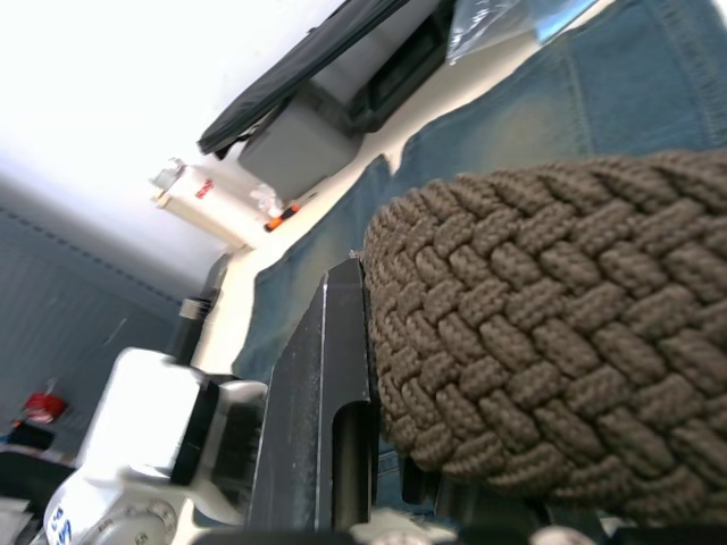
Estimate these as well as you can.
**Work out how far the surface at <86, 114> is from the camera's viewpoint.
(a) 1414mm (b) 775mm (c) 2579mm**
(b) 775mm

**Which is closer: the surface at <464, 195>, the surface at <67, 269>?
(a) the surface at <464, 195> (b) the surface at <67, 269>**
(a) the surface at <464, 195>

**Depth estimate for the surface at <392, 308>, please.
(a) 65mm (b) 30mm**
(a) 65mm

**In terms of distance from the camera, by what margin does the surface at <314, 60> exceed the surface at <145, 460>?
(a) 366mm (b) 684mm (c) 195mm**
(a) 366mm

